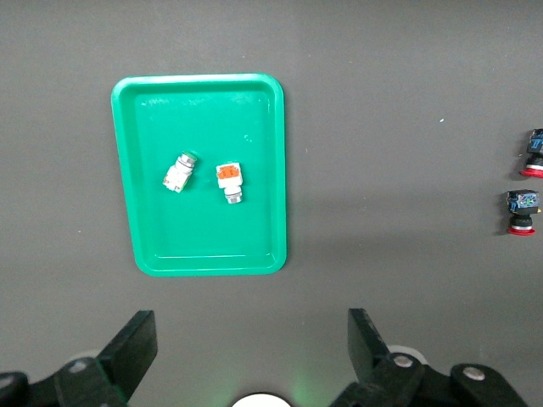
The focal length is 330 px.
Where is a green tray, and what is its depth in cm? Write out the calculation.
Pixel: (223, 119)
Endpoints: (197, 75), (202, 275)
Apparent span = sqrt((202 - 197)^2 + (275 - 75)^2) = 200 px
Actual span: about 33.3 cm
Distance = focal length * actual span / apparent span = 330 * 33.3 / 200 = 54.9 cm
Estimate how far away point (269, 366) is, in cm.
66.7
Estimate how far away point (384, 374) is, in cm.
9.9
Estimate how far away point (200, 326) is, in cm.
64.0
